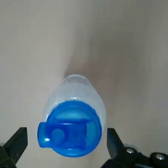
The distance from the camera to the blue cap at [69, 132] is 14cm.
